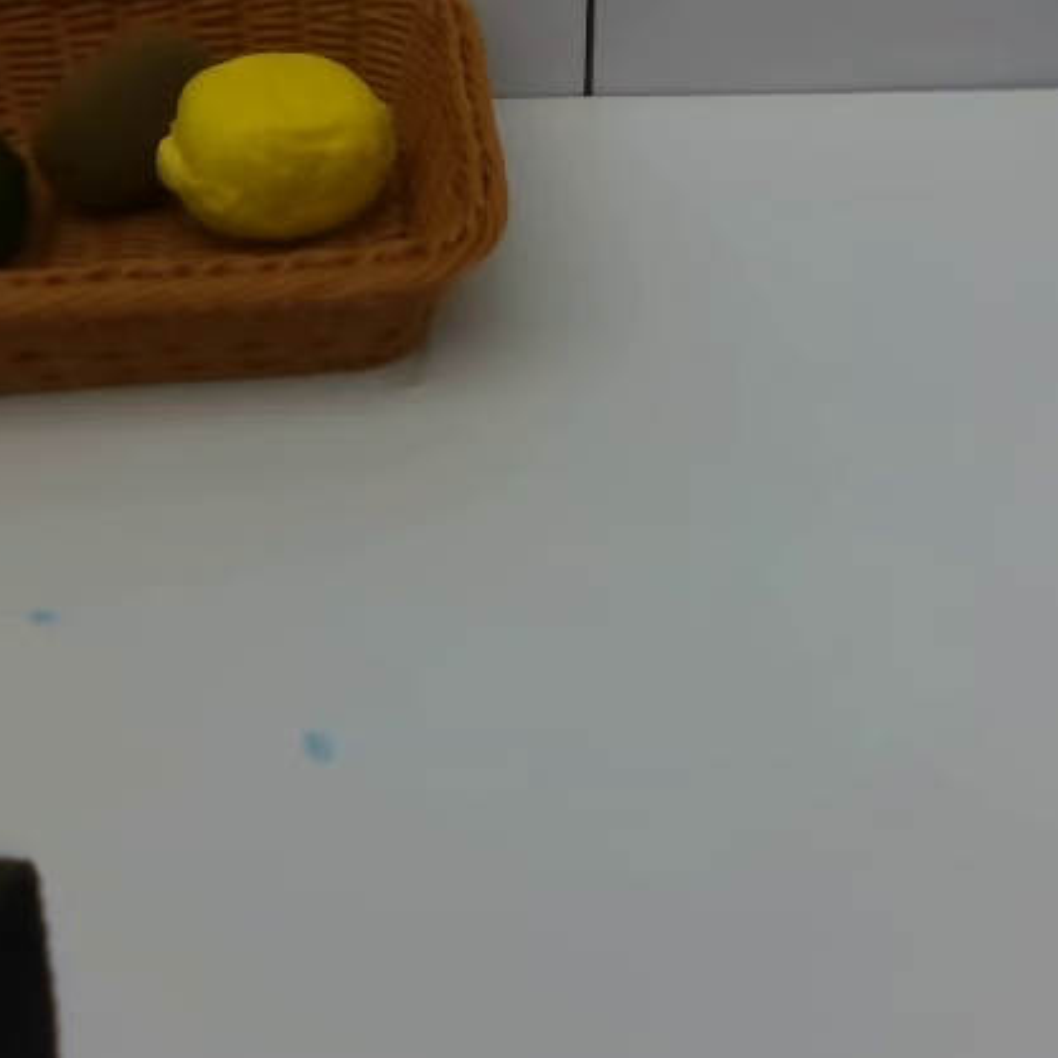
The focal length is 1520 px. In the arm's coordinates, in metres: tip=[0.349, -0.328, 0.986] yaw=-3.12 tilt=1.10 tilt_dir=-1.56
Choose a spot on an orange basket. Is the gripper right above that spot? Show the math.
Orange basket: at (135, 298)
Where the gripper would land: below the picture
Offset right in the picture ≈ -0.119 m
Offset up in the picture ≈ 0.315 m
Picture right, in the arm's axes = (cos(yaw), sin(yaw)) = (cos(-3.12), sin(-3.12)) = (-1.000, -0.022)
Picture up, in the arm's axes = (-sin(yaw), cos(yaw)) = (0.022, -1.000)
Move = offset right × picture right + offset up × picture up = -0.119 × (-1.000, -0.022) + 0.315 × (0.022, -1.000) = (0.126, -0.312) m
New position = tip + move = (0.349, -0.328) + (0.126, -0.312) = (0.475, -0.640) m
Distance to move = √(0.126² + (-0.312)²) = 0.336 m
Lined up (within 0.02 m)? 0.336 ≥ 0.02, so no
